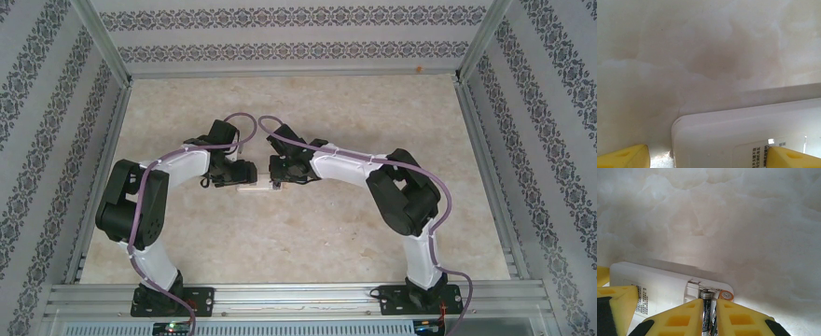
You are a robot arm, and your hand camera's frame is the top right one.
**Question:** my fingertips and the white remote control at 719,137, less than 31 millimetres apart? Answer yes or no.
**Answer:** yes

